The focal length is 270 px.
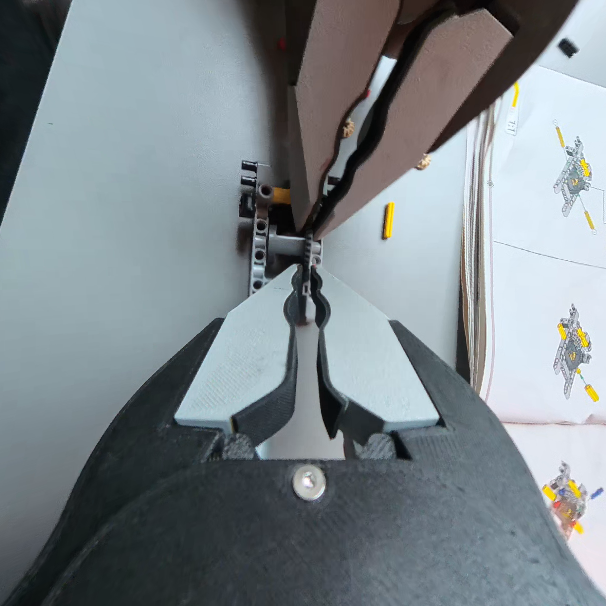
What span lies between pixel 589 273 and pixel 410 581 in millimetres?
270

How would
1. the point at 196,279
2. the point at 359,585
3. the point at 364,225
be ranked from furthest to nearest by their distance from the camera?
the point at 364,225 → the point at 196,279 → the point at 359,585

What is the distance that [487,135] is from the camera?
0.608ft

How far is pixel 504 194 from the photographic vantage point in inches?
7.32

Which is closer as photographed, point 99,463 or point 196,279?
point 99,463

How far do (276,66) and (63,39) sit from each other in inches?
4.38

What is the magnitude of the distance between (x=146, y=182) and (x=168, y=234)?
0.030 m

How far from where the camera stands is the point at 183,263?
0.503ft

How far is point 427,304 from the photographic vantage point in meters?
0.184

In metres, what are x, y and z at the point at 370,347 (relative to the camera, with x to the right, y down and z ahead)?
(0.021, 0.013, 0.085)

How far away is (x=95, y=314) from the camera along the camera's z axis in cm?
14.5

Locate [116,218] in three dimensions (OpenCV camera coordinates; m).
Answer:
(-0.099, -0.046, 0.146)

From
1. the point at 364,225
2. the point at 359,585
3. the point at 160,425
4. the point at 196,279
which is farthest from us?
the point at 364,225

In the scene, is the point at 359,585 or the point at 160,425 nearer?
the point at 359,585

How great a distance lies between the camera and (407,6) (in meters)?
0.091

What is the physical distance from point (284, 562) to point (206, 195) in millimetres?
161

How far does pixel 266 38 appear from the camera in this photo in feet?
0.530

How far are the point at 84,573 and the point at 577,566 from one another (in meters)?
0.076

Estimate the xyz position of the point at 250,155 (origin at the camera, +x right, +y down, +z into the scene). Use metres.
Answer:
(-0.031, -0.089, 0.160)

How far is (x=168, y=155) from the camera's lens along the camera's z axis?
15.1cm

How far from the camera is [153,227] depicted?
150 mm

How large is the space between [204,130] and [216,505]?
0.581 ft

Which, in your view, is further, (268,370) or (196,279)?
(196,279)
